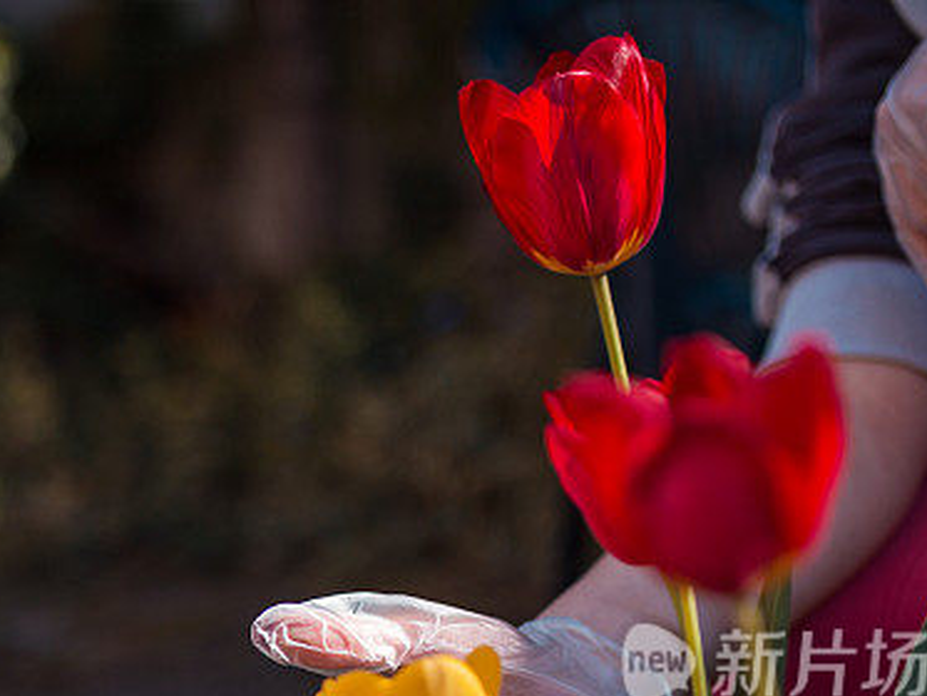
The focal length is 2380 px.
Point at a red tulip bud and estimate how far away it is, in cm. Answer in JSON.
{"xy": [704, 461], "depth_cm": 60.1}
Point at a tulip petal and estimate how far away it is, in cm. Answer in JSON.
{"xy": [575, 155], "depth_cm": 76.6}
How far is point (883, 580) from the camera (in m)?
1.091
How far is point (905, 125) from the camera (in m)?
1.012
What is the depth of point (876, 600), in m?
1.090
